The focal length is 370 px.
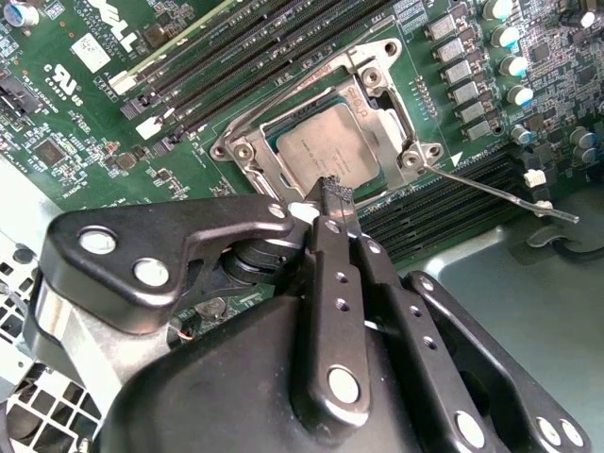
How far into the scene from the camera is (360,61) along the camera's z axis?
0.166 meters

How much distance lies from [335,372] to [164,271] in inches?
1.47

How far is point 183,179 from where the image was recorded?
0.197 meters

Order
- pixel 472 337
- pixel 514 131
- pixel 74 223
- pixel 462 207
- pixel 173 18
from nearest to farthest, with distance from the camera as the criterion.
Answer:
1. pixel 74 223
2. pixel 472 337
3. pixel 173 18
4. pixel 514 131
5. pixel 462 207

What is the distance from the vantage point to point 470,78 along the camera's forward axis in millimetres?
170

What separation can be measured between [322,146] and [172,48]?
78 millimetres

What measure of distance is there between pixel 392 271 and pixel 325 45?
0.104 m

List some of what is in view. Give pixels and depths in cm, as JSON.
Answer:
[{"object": "cpu", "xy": [316, 151], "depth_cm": 18.1}, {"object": "lowered cover", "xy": [392, 121], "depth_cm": 16.6}, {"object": "board", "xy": [75, 123], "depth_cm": 18.0}]

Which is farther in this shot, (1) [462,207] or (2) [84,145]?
(1) [462,207]

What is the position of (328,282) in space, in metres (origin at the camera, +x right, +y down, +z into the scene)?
(0.007, 0.014, 0.089)

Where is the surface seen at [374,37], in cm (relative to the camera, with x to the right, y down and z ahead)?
(3.2, -8.2, 16.2)

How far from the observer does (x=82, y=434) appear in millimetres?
225

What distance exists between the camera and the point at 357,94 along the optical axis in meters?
0.159

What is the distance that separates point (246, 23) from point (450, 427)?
15.8 cm

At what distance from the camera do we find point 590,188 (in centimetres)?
20.3

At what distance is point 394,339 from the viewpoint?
86 mm

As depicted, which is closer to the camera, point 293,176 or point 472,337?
point 472,337

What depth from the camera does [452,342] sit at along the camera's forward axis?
4.06 inches
